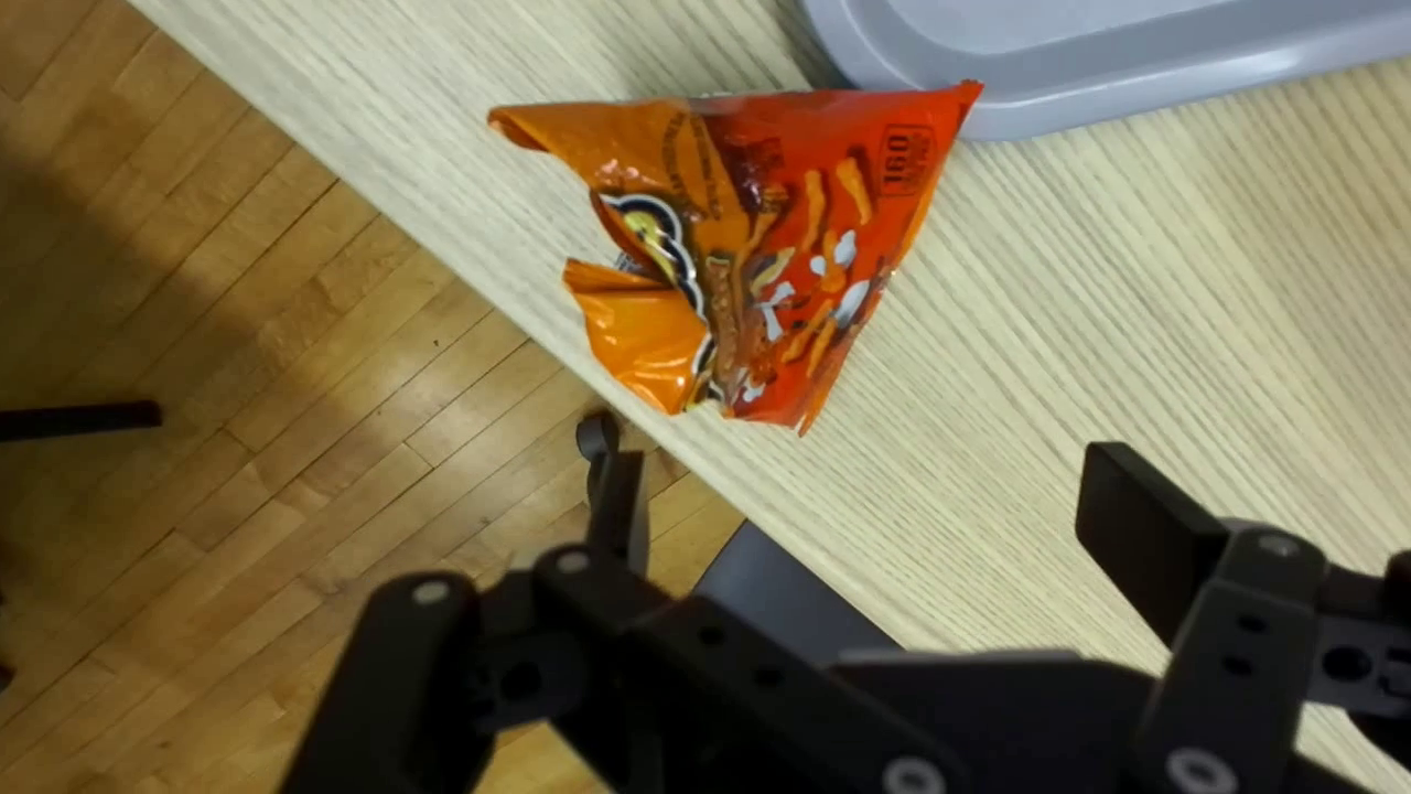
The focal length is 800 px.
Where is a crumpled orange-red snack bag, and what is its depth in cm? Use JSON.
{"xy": [773, 254], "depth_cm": 18.5}
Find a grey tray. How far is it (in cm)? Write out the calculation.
Location: (1036, 116)
Edge pixels: (839, 71), (1332, 71)
Apparent size = 1332 - 839 = 493 px
Actual size ≈ 12.8 cm
Distance from the camera = focal length × actual size / apparent size = 800 × 12.8 / 493 = 20.8 cm
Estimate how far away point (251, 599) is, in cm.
127.1
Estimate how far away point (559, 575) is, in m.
0.11
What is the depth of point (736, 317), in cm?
18.9
